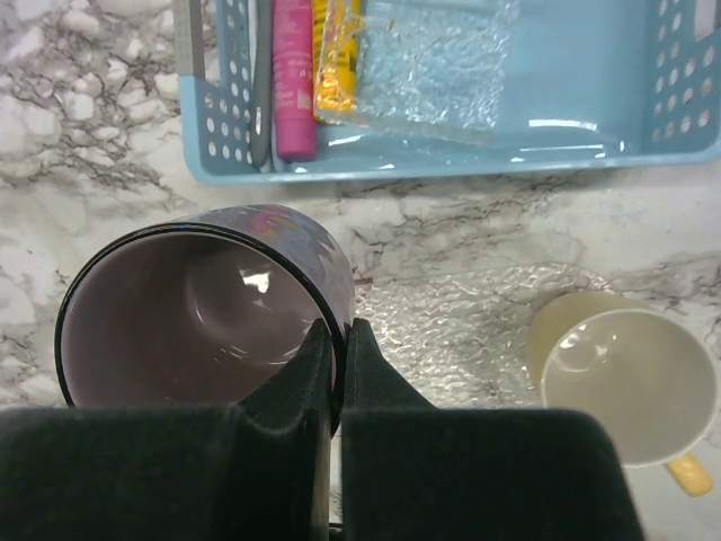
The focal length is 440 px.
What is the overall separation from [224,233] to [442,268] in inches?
8.95

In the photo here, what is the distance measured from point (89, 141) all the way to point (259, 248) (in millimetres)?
340

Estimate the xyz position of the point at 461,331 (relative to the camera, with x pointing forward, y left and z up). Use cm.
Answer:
(32.9, -7.2, -4.3)

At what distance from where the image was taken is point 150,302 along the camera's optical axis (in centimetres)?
16.4

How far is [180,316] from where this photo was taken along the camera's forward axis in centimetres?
18.0

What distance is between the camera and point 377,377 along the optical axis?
0.309 ft

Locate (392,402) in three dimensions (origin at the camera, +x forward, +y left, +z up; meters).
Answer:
(0.080, -0.005, -0.023)

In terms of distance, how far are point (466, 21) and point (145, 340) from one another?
0.285m

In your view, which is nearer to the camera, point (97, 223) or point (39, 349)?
point (97, 223)

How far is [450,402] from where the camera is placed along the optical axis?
337mm

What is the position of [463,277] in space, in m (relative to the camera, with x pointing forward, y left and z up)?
(0.324, -0.073, -0.003)

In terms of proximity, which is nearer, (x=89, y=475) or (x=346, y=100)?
(x=89, y=475)

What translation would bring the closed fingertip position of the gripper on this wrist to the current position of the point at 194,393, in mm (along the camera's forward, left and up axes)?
(23, 61, -28)

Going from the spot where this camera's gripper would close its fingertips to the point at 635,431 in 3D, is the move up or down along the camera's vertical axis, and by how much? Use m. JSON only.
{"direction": "down", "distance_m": 0.065}

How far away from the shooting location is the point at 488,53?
0.300 metres

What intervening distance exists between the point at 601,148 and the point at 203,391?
28.5cm

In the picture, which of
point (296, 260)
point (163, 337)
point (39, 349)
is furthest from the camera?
point (39, 349)

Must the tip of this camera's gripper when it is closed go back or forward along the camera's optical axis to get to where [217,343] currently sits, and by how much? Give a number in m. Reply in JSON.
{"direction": "forward", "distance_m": 0.043}

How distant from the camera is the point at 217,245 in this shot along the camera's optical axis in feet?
0.615

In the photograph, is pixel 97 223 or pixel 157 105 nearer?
pixel 157 105

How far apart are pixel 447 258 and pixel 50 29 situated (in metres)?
0.379

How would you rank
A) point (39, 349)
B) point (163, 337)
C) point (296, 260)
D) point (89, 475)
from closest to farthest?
point (89, 475), point (296, 260), point (163, 337), point (39, 349)

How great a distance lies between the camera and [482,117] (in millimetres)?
306

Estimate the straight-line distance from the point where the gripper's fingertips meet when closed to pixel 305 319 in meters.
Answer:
0.048

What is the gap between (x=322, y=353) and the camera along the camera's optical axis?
111 mm

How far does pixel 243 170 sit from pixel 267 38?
9.5 centimetres

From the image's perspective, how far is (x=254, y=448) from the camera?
4.5 centimetres
